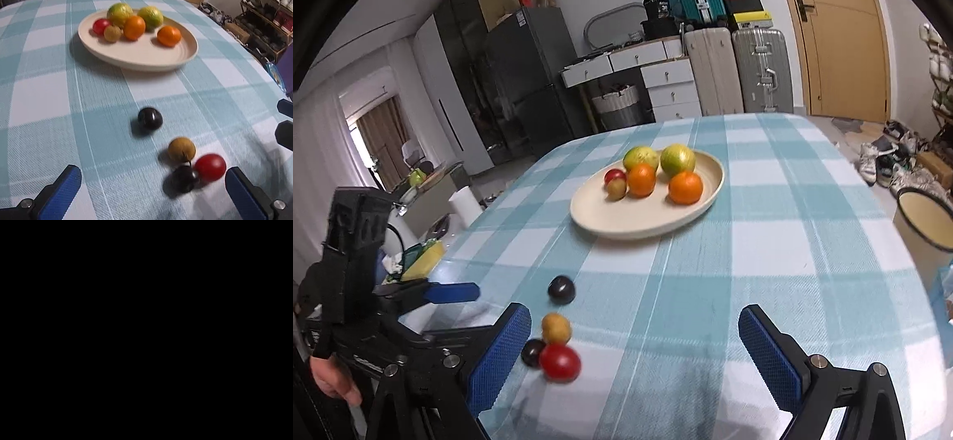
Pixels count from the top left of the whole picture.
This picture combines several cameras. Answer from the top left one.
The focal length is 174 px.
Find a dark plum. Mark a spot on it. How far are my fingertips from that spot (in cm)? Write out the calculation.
Where the fingertips would meet: at (153, 162), depth ≈ 13.1 cm
Dark plum: at (149, 118), depth ≈ 19.1 cm
Forward = object depth - fingertip depth = 19.1 - 13.1 = 6.0 cm
Right of the fingertips ≈ -0.4 cm
Down from the fingertips ≈ -3.3 cm
Total distance = sqrt(forward^2 + right^2 + down^2) = sqrt(6.0^2 + (-0.4)^2 + (-3.3)^2) = 6.9 cm
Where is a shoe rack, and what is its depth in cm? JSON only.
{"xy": [275, 10], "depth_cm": 129.1}
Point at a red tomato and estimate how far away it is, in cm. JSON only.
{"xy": [210, 167], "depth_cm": 17.0}
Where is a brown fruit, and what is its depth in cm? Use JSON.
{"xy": [182, 150], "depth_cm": 17.5}
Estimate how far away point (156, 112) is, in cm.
19.6
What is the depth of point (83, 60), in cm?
25.6
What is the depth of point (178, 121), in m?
0.23
